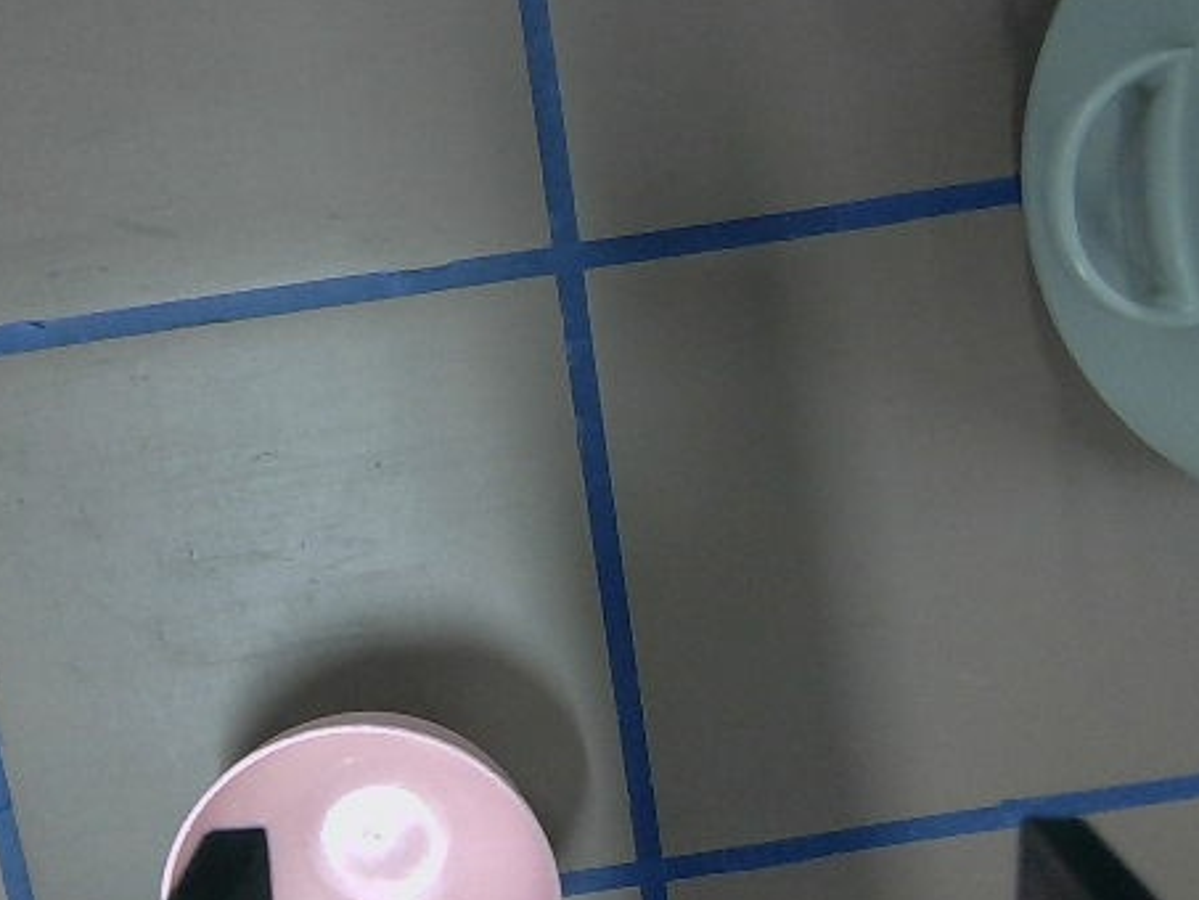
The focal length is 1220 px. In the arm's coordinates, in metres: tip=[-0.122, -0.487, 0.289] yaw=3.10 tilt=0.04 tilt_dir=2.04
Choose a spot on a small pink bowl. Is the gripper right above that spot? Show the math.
Small pink bowl: at (416, 885)
Spot straight below the gripper: (557, 457)
Offset right in the picture ≈ -0.054 m
Offset up in the picture ≈ -0.161 m
Picture right, in the arm's axes = (cos(yaw), sin(yaw)) = (cos(3.10), sin(3.10)) = (-0.999, 0.042)
Picture up, in the arm's axes = (-sin(yaw), cos(yaw)) = (-0.042, -0.999)
Move = offset right × picture right + offset up × picture up = -0.054 × (-0.999, 0.042) + (-0.161) × (-0.042, -0.999) = (0.061, 0.159) m
New position = tip + move = (-0.122, -0.487) + (0.061, 0.159) = (-0.061, -0.328) m
Length of the move = √(0.061² + 0.159²) = 0.170 m
Lined up (within 0.02 m)? 0.170 ≥ 0.02, so no
